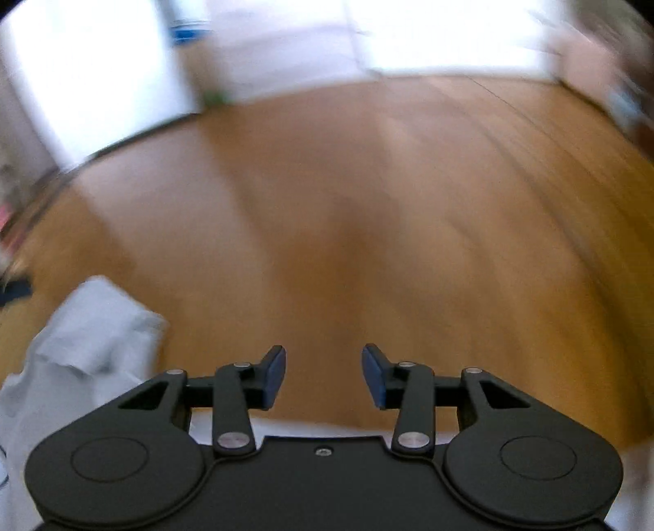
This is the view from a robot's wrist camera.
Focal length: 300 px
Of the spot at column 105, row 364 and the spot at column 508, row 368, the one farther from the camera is the spot at column 105, row 364.
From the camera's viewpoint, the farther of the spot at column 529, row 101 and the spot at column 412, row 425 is the spot at column 529, row 101.
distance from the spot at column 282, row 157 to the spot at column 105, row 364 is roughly 45.0 cm
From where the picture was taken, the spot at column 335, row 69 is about 76.3 cm away.
